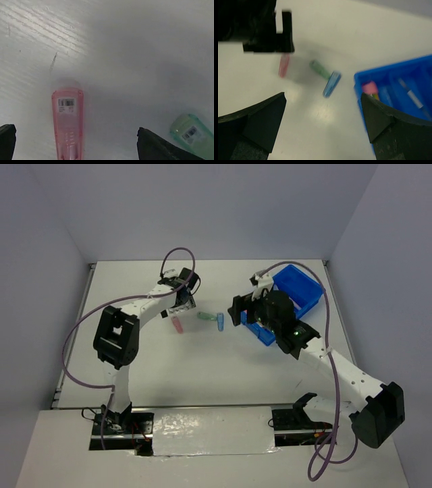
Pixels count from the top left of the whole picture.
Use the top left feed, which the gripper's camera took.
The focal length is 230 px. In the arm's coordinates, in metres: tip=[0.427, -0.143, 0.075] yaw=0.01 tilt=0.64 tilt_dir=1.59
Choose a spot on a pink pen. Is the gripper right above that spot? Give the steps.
Pink pen: at (67, 140)
Spot straight below the gripper: (77, 112)
Gap right in the image ≈ -0.009 m
Gap up in the image ≈ -0.026 m
Image right, in the arm's axes = (cos(yaw), sin(yaw)) = (cos(0.01), sin(0.01)) = (1.000, 0.010)
Image up, in the arm's axes = (-sin(yaw), cos(yaw)) = (-0.010, 1.000)
Move = gap right · image right + gap up · image up = -0.009 · (1.000, 0.010) + (-0.026) · (-0.010, 1.000) = (-0.009, -0.026) m
New position = tip + move = (0.427, -0.143) + (-0.009, -0.026) = (0.418, -0.169) m
Length of the move = √((-0.009)² + (-0.026)²) = 0.028 m
Lined up (within 0.02 m)? 0.028 ≥ 0.02, so no
